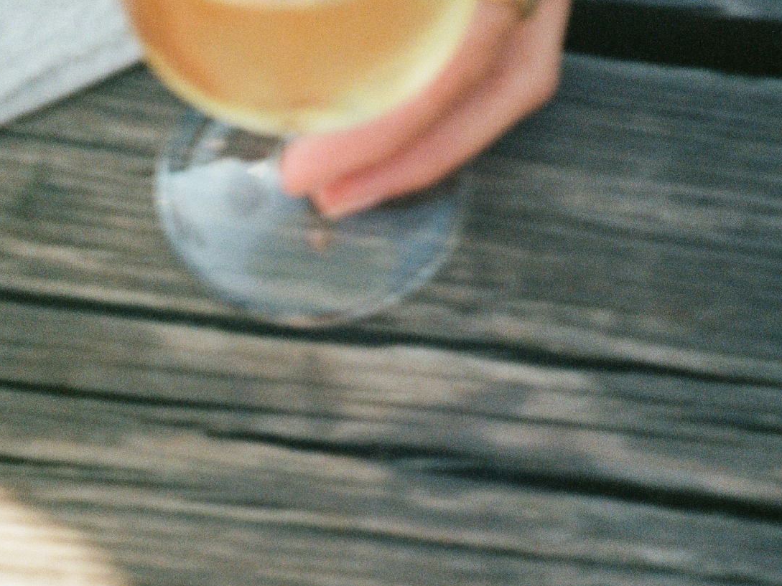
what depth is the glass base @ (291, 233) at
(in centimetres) 49.4 cm
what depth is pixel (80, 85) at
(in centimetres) 48.9 cm
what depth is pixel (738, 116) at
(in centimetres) 48.8 cm
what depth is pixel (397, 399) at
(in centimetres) 45.4 cm
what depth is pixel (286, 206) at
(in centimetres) 50.2 cm
